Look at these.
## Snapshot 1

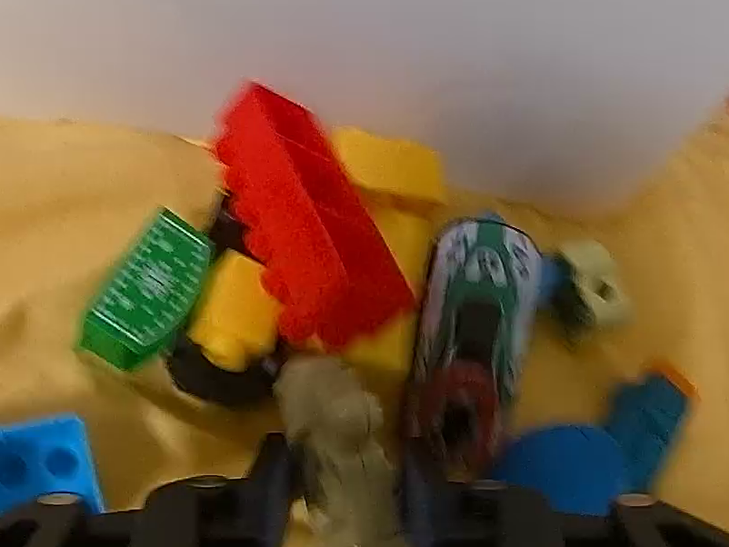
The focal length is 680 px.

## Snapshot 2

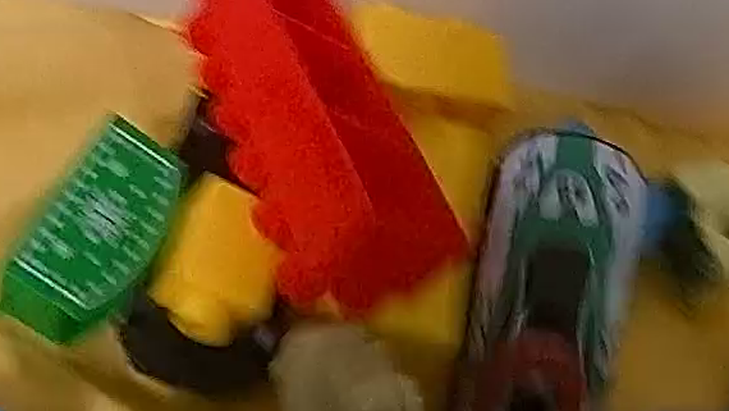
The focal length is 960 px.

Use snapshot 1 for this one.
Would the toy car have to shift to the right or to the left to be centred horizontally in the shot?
left
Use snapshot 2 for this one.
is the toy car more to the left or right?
right
